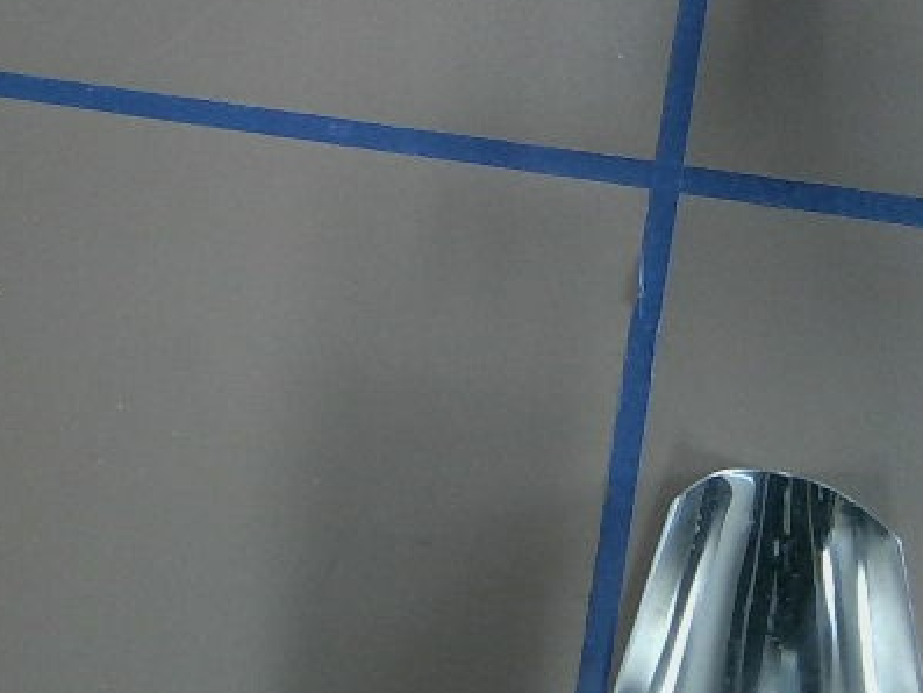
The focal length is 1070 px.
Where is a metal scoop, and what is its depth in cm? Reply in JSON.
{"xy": [773, 654], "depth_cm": 33.5}
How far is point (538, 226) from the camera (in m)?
0.38
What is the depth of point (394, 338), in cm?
38.3
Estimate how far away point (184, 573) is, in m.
0.38
